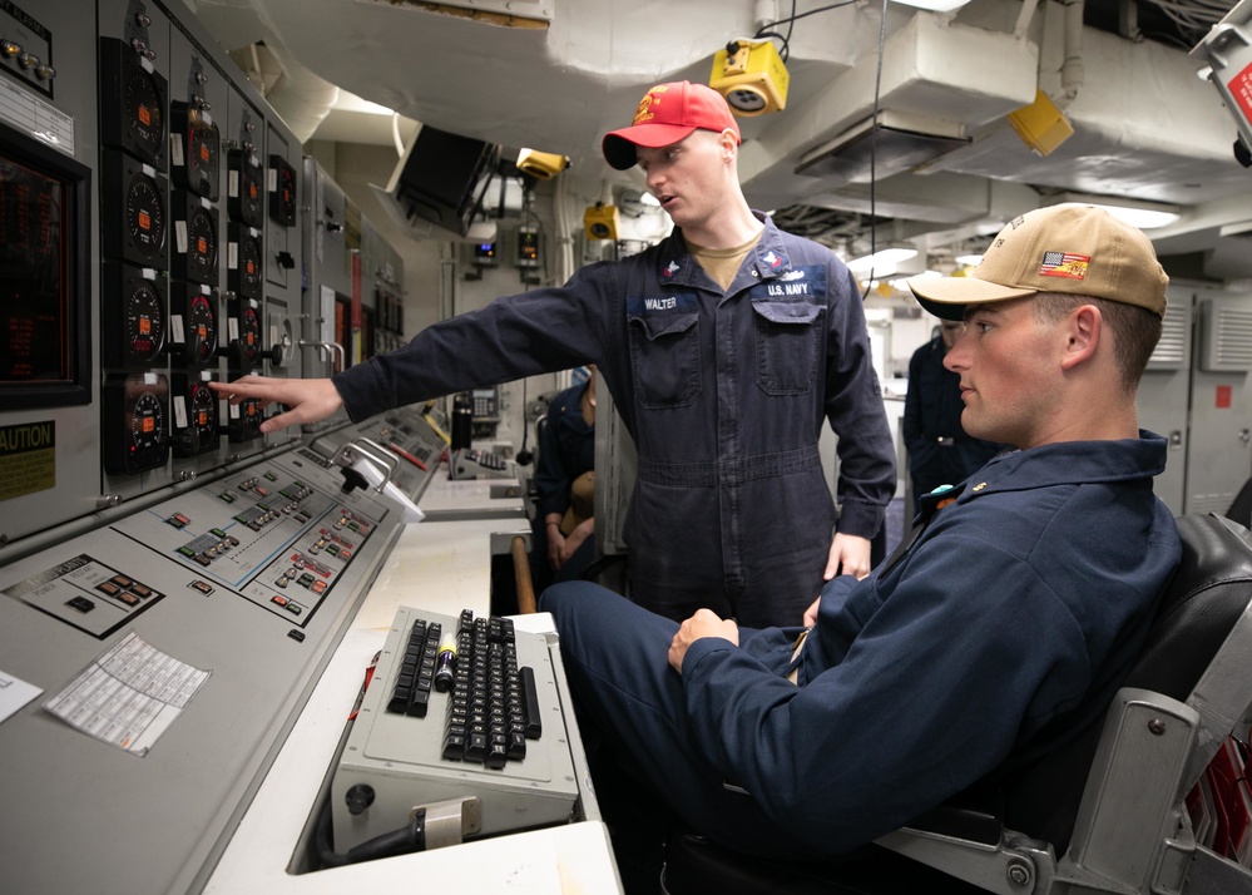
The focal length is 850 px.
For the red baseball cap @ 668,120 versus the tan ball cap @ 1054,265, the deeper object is the red baseball cap.
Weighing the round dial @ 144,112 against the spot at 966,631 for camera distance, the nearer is the spot at 966,631.
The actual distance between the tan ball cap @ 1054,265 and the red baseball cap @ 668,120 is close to 764 millimetres.
